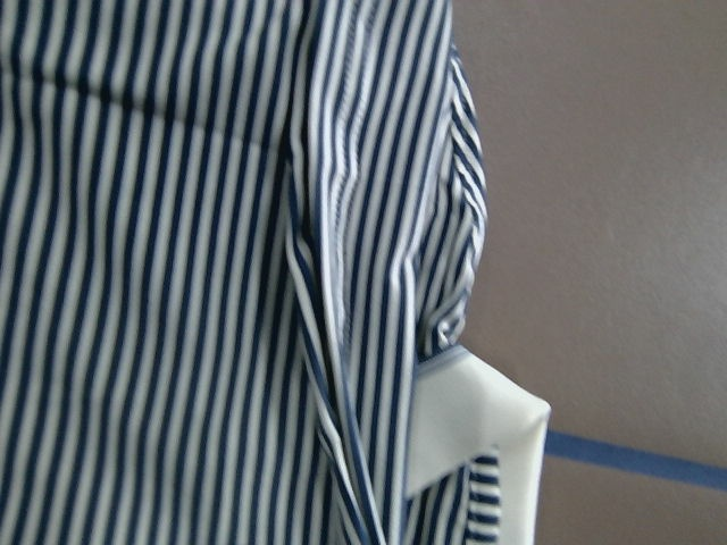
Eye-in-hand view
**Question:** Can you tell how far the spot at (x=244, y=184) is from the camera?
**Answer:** The depth of the spot at (x=244, y=184) is 175 millimetres.

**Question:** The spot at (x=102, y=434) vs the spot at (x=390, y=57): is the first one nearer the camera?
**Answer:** Yep.

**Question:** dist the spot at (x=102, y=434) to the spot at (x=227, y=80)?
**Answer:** Straight-line distance, the spot at (x=102, y=434) to the spot at (x=227, y=80): 118 millimetres.

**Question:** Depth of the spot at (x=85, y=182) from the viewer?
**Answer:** The range from the camera to the spot at (x=85, y=182) is 162 millimetres.

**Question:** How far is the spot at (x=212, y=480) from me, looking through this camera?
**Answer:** The image puts the spot at (x=212, y=480) at a depth of 168 millimetres.

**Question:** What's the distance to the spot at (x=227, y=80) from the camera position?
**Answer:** By my estimate, the spot at (x=227, y=80) is 171 millimetres from the camera.

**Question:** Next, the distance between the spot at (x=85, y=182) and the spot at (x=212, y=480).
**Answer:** The straight-line distance between the spot at (x=85, y=182) and the spot at (x=212, y=480) is 102 millimetres.

